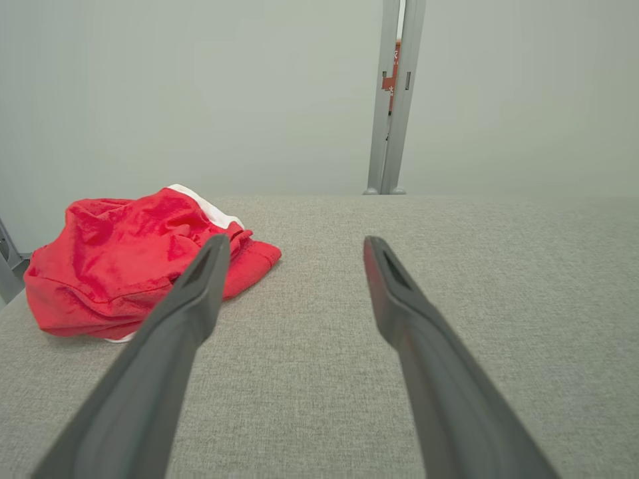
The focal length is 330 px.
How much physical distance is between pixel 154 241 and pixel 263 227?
0.408 feet

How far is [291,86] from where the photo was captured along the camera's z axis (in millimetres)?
662

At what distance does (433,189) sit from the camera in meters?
0.812

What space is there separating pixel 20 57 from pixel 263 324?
0.781 m

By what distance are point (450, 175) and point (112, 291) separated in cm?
76.0

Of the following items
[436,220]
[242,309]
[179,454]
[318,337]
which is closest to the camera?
[179,454]

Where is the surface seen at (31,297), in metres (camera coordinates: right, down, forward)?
(-0.219, 0.045, 0.223)

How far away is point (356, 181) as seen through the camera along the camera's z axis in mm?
790

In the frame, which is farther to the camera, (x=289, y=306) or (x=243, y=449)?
(x=289, y=306)

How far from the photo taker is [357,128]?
722mm

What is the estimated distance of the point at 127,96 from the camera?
2.082 ft

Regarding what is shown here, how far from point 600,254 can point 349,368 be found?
29.3 centimetres

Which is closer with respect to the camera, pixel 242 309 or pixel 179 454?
pixel 179 454

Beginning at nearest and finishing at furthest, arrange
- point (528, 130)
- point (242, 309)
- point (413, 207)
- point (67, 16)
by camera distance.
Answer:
point (242, 309) < point (413, 207) < point (67, 16) < point (528, 130)

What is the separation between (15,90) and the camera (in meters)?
0.598

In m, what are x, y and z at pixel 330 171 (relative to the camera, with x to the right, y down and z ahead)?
(0.026, -0.160, 0.769)

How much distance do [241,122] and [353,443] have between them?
25.66 inches

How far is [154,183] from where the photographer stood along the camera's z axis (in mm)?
739

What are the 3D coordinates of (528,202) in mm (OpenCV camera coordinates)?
(277, -50, 454)

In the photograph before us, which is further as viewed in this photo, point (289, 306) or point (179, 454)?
point (289, 306)

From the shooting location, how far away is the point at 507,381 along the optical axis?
22.2 centimetres

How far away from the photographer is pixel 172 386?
0.065 meters

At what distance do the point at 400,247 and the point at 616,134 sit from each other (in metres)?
0.773
